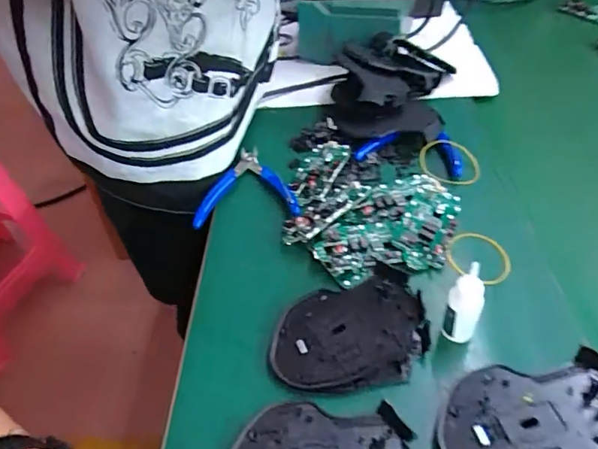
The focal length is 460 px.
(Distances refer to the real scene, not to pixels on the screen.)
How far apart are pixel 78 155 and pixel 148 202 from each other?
3.59 inches

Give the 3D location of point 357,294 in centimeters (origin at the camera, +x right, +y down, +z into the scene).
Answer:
(4.4, 5.3, 36.8)

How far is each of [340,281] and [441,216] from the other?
0.117 m

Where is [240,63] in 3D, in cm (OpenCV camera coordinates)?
(-6.0, -16.5, 46.3)

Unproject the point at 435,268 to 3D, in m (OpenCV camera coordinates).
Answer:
(0.114, 0.036, 0.409)

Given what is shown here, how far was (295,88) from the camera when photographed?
2.076ft

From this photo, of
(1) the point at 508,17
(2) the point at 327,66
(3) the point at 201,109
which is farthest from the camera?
(1) the point at 508,17

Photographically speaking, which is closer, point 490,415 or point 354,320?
point 490,415

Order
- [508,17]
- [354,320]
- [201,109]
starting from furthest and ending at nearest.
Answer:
1. [508,17]
2. [201,109]
3. [354,320]

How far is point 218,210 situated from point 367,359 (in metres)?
0.240

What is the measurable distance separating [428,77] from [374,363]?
37.8 centimetres

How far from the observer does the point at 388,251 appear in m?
0.419

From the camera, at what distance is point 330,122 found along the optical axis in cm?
55.9

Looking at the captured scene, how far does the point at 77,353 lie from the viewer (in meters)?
1.304

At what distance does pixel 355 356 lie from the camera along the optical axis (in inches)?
13.45

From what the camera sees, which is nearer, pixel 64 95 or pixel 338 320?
pixel 338 320

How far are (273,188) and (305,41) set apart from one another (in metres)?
0.335

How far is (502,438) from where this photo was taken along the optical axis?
11.92 inches

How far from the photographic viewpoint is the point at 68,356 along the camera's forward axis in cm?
129.5

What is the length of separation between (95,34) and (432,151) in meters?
0.352

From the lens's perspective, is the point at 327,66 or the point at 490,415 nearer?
the point at 490,415

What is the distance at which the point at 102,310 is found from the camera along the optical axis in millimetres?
1318

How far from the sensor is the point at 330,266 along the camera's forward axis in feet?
1.336
